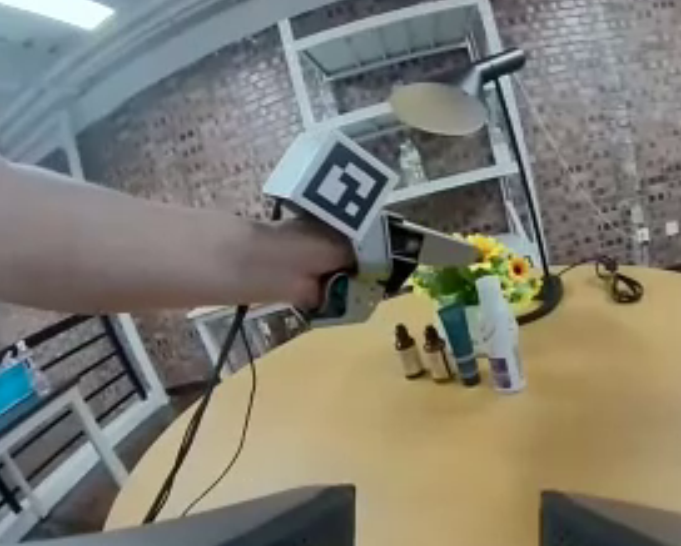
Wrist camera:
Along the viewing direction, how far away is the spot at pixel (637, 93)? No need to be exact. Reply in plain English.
It's about 1.86 m away.

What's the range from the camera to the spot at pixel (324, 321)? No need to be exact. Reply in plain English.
About 0.33 m from the camera.

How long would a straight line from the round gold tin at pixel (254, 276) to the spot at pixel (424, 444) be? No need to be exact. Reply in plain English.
There isn't a round gold tin in this view.

